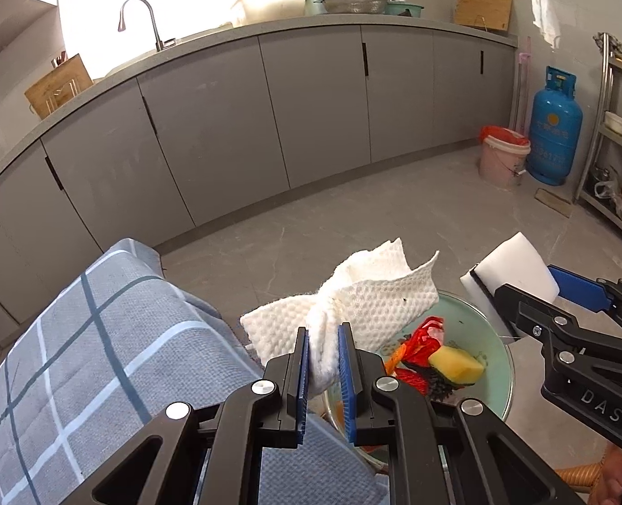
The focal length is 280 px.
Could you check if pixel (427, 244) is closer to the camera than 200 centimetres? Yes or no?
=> Yes.
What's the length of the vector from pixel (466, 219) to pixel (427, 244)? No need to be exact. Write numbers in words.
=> Twenty-four centimetres.
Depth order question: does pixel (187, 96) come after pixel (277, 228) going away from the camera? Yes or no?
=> No.
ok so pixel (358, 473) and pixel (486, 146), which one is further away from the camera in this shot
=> Pixel (486, 146).
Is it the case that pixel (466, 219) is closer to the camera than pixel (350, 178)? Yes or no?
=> Yes.
